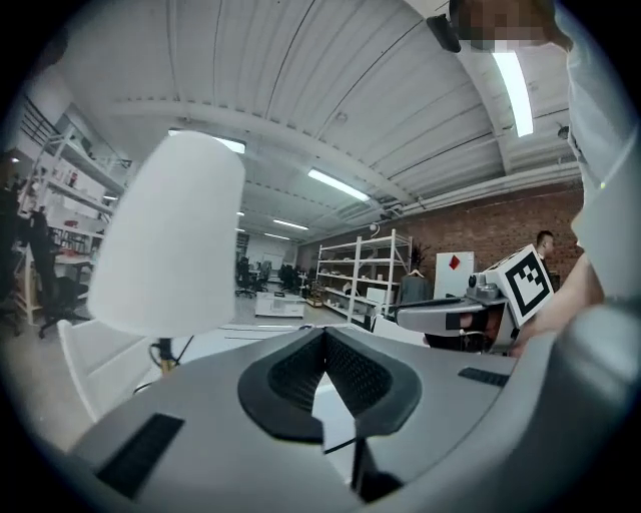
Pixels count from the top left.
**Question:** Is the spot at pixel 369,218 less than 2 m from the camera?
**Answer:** no

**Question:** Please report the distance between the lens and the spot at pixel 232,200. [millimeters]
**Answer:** roughly 140 mm

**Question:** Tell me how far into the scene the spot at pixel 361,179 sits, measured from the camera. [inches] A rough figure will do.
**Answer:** roughly 107 in

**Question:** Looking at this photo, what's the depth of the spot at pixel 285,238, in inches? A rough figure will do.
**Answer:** roughly 223 in

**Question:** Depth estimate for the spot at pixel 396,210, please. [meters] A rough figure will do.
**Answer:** roughly 2.98 m

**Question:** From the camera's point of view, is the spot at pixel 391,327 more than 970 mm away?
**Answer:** no

